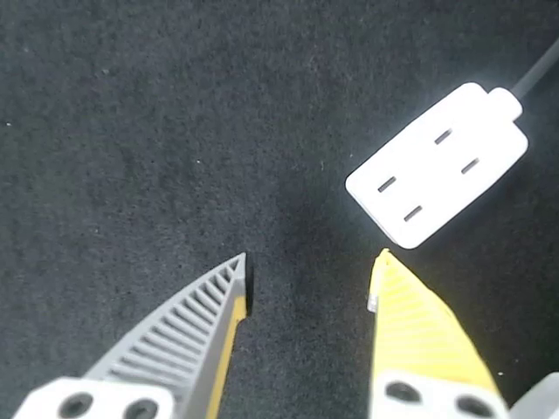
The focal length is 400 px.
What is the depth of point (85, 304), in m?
0.16
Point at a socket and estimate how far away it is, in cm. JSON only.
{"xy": [437, 161], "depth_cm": 12.0}
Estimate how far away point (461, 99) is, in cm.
12.0
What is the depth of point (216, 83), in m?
0.14
